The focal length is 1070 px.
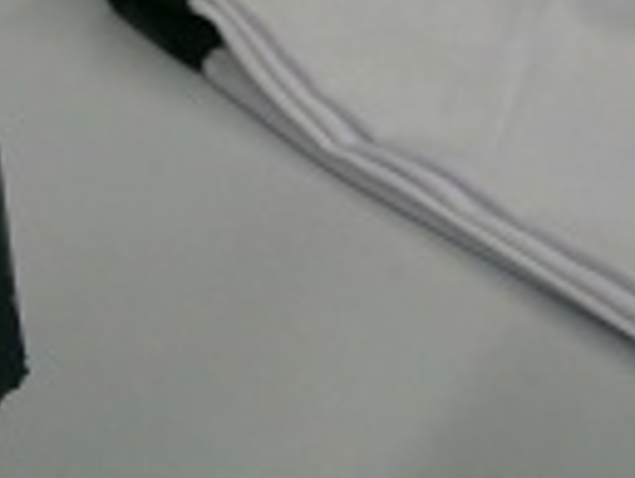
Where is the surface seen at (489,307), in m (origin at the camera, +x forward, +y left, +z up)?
(0.238, -0.038, -0.015)

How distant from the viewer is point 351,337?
23.1 centimetres

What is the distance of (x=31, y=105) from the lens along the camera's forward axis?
0.262 metres

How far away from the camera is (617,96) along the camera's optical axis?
27.7cm

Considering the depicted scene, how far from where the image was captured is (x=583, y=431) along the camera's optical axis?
22.2 centimetres

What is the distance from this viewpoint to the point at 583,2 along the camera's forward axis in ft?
0.938

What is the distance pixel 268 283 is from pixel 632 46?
126 mm

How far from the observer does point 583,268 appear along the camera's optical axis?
9.55 inches

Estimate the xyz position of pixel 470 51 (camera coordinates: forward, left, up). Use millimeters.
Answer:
(277, -40, 49)

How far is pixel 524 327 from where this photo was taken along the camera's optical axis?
235 millimetres

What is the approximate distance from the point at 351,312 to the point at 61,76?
0.096 metres

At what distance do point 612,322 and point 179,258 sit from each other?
0.096 metres

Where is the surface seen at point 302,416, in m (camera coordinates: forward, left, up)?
(0.220, 0.002, -0.035)

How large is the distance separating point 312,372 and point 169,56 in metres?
0.096

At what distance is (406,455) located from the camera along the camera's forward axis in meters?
0.216

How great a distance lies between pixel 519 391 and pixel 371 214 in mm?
53

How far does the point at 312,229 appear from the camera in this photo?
24.5 centimetres

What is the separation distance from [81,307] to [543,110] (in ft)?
0.399

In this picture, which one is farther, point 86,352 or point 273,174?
point 273,174
